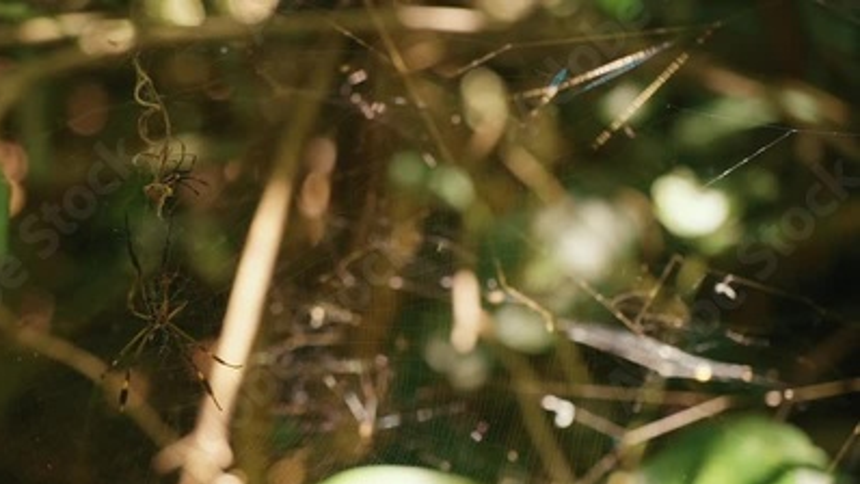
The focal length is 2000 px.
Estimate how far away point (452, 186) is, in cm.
103.6
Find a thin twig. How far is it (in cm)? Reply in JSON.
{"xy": [243, 307], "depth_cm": 101.8}
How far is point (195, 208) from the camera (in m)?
1.006
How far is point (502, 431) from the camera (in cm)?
102.4
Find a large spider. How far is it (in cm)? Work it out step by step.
Position in the image: (158, 323)
Opposite edges: (126, 212), (215, 405)
Span in pixels = √((215 - 126)² + (405 - 212)²) = 213 px
Actual span ≈ 10.6 cm
Depth = focal length × actual span / span in pixels = 2000 × 10.6 / 213 = 99.5 cm
